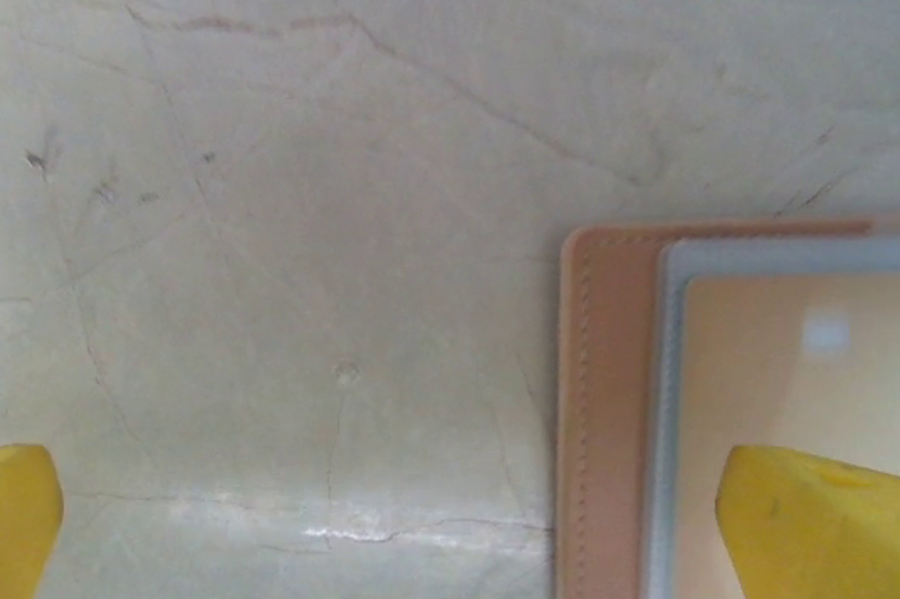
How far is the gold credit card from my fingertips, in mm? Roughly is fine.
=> 88 mm
